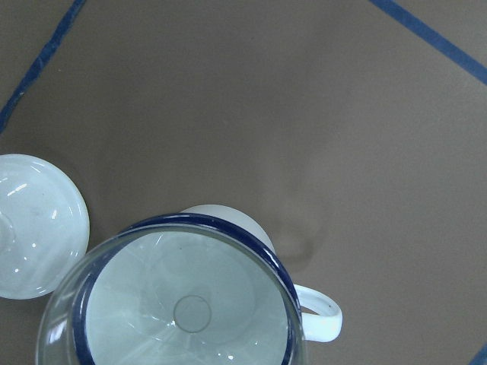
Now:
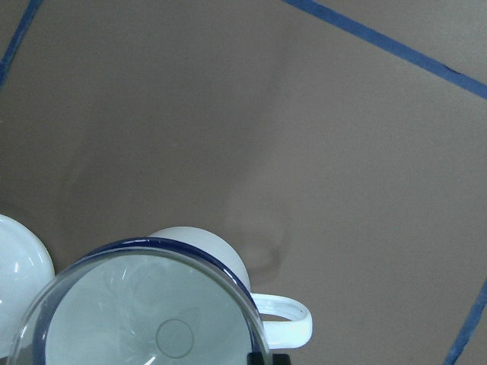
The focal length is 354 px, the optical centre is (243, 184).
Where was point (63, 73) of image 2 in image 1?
[128, 31]
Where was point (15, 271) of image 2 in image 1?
[53, 218]
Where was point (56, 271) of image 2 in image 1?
[92, 224]
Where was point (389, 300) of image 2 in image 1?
[410, 312]
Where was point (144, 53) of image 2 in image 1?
[211, 24]
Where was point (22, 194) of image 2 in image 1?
[69, 145]
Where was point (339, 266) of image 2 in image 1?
[368, 270]
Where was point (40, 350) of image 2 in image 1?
[79, 300]
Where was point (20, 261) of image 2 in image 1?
[59, 208]
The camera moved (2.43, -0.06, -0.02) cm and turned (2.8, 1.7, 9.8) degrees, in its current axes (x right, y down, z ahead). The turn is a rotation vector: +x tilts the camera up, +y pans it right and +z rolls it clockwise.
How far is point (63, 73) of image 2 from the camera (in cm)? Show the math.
In image 1: (128, 31)
Lens distortion: small
Corrected for the turn = (128, 31) rotated by (-2.8, -1.7, -9.8) degrees = (96, 72)
Shift in x = 96 - 63 = 33 px
Pixels from centre = 96 - 243 = -147 px
Depth = (focal length * move right - pixels from centre * move ahead) / shift = (354 * 2.43 - (-147) * (-0.02)) / 33 = (860.22 - 2.94) / 33 = 857.28 / 33 = 26.0 cm
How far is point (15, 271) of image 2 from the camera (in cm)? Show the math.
In image 1: (53, 218)
Lens distortion: small
Corrected for the turn = (53, 218) rotated by (-2.8, -1.7, -9.8) degrees = (48, 270)
Shift in x = 48 - 15 = 33 px
Pixels from centre = 48 - 243 = -195 px
Depth = (focal length * move right - pixels from centre * move ahead) / shift = (354 * 2.43 - (-195) * (-0.02)) / 33 = (860.22 - 3.9) / 33 = 856.32 / 33 = 25.9 cm
